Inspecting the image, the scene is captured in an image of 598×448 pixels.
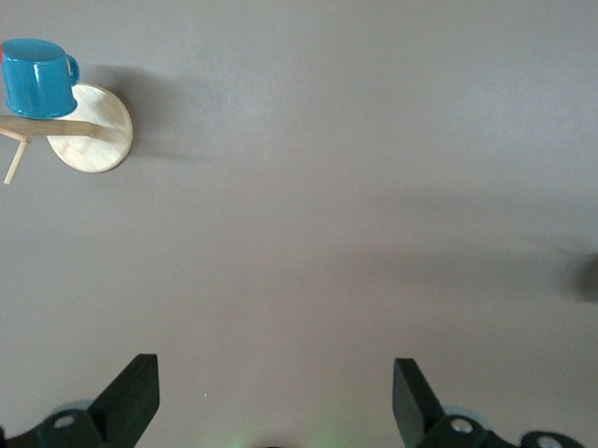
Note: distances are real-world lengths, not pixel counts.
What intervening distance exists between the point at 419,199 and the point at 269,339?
338mm

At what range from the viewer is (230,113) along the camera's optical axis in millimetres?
602

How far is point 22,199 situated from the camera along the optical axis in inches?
25.33

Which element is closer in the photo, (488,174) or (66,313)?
(488,174)

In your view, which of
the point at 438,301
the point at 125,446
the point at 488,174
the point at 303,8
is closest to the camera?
the point at 125,446

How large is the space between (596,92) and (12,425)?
1125mm

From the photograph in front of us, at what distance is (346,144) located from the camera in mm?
605

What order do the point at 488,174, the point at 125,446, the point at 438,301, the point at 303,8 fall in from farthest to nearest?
the point at 438,301, the point at 488,174, the point at 303,8, the point at 125,446

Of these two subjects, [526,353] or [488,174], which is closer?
[488,174]

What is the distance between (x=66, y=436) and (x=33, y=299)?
703mm

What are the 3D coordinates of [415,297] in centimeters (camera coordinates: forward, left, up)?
(65.2, -19.1, -12.1)

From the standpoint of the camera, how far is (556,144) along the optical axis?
0.593 meters

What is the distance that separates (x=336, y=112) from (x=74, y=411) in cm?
54.5

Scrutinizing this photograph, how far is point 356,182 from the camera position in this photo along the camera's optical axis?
2.022 ft

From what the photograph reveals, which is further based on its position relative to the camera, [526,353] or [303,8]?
[526,353]

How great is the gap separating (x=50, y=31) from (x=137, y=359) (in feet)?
2.086

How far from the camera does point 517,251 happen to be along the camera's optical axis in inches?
24.76

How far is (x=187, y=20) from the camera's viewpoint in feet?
1.894

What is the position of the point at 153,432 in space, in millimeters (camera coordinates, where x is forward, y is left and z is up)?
(726, 267, -382)

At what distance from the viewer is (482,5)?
1.831 ft

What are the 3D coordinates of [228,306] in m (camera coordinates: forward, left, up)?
(0.667, 0.117, -0.137)

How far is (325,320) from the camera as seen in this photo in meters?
0.666

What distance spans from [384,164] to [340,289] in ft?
0.695
